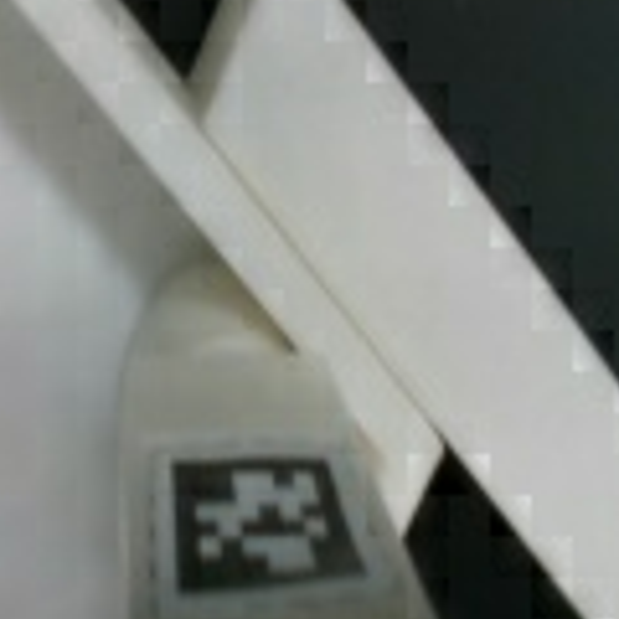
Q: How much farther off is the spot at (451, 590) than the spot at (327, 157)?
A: 5.2 centimeters.
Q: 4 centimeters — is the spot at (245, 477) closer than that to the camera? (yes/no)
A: No.
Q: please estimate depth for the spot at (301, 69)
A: 11.9 centimeters.
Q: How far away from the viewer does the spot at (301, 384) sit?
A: 12.0 centimeters.
